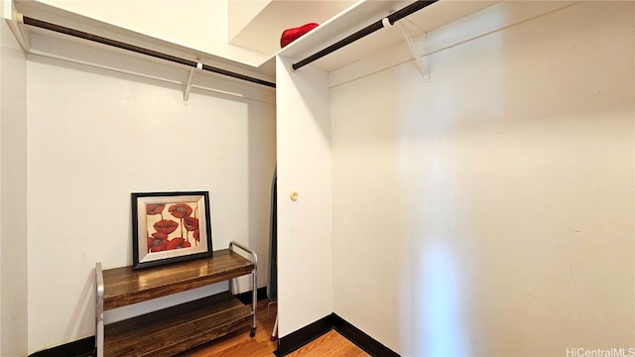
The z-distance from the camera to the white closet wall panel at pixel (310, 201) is 192 centimetres.
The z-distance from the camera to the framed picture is 190 centimetres.
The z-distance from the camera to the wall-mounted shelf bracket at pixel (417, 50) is 155 centimetres.
